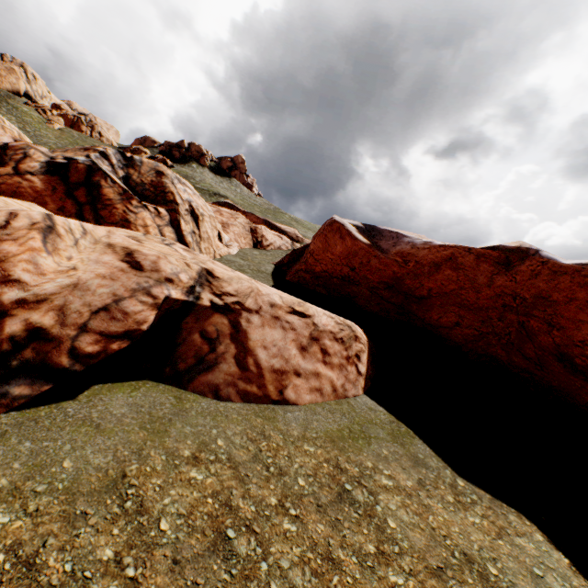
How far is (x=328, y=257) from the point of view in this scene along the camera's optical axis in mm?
20516

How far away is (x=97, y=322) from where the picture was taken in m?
7.35

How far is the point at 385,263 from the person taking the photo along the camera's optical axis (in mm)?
17969

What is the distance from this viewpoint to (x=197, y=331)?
923 centimetres

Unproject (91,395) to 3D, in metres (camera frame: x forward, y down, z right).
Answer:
(7.02, 2.42, -4.84)

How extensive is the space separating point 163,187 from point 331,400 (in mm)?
17794

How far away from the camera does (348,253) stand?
19.5 meters

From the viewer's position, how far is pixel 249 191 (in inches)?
2808

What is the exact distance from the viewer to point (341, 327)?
40.1ft

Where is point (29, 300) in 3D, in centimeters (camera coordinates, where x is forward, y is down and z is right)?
(637, 15, -572)

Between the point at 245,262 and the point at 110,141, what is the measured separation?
67072mm

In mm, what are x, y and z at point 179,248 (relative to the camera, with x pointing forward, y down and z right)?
(11891, -1839, -4626)

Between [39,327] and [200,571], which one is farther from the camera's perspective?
[39,327]

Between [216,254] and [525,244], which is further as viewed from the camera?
[216,254]

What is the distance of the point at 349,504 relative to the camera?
21.9 feet

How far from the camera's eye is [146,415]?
713cm

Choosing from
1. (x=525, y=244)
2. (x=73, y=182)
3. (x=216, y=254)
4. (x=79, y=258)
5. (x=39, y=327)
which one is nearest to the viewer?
(x=39, y=327)

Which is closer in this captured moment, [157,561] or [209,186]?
[157,561]

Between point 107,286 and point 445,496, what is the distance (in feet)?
33.8

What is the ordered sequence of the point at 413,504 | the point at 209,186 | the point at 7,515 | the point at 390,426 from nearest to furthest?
the point at 7,515 → the point at 413,504 → the point at 390,426 → the point at 209,186

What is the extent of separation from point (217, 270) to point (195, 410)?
4.98m

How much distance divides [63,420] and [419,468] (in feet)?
29.4

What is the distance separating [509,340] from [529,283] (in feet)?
11.2
